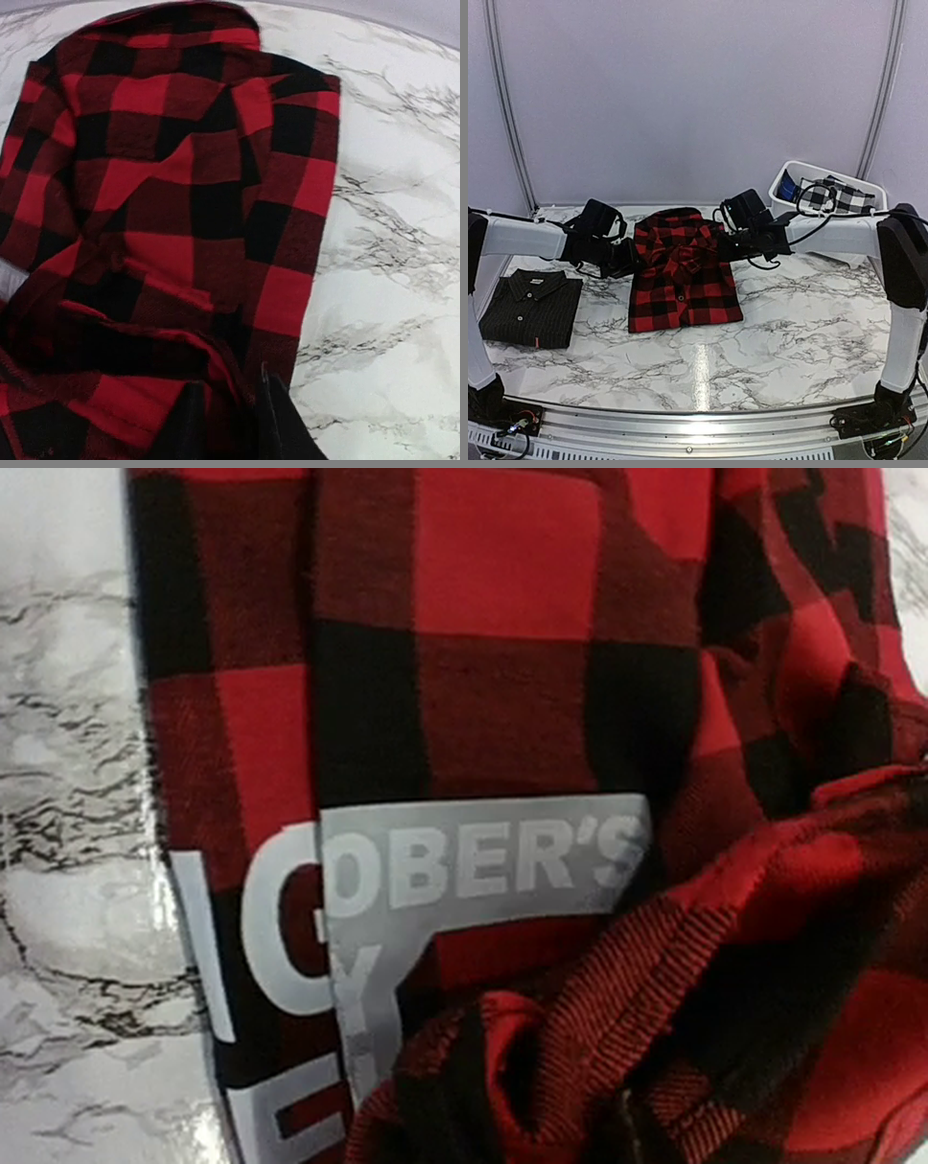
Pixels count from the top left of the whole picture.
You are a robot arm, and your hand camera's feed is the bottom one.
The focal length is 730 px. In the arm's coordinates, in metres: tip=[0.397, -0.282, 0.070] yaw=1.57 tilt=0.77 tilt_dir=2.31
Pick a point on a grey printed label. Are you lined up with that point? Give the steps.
Grey printed label: pixel (468, 871)
Spot straight below the gripper: (380, 1041)
Offset right in the image ≈ 0.021 m
Offset up in the image ≈ 0.033 m
Image right, in the arm's axes = (cos(yaw), sin(yaw)) = (cos(1.57), sin(1.57)) = (0.001, 1.000)
Image up, in the arm's axes = (-sin(yaw), cos(yaw)) = (-1.000, 0.001)
Move = offset right * image right + offset up * image up = 0.021 * (0.001, 1.000) + 0.033 * (-1.000, 0.001) = (-0.033, 0.021) m
Goal = tip + move = (0.397, -0.282) + (-0.033, 0.021) = (0.364, -0.261) m
Distance to move = sqrt((-0.033)^2 + 0.021^2) = 0.039 m
Lined up (within 0.02 m)? 0.039 >= 0.02, so no
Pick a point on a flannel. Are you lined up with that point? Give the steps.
Flannel: pixel (511, 544)
Spot straight below the gripper: (380, 1041)
Offset right in the image ≈ 0.026 m
Offset up in the image ≈ 0.100 m
Image right, in the arm's axes = (cos(yaw), sin(yaw)) = (cos(1.57), sin(1.57)) = (0.001, 1.000)
Image up, in the arm's axes = (-sin(yaw), cos(yaw)) = (-1.000, 0.001)
Move = offset right * image right + offset up * image up = 0.026 * (0.001, 1.000) + 0.100 * (-1.000, 0.001) = (-0.100, 0.026) m
Goal = tip + move = (0.397, -0.282) + (-0.100, 0.026) = (0.297, -0.256) m
Distance to move = sqrt((-0.100)^2 + 0.026^2) = 0.103 m
Lined up (within 0.02 m)? 0.103 >= 0.02, so no
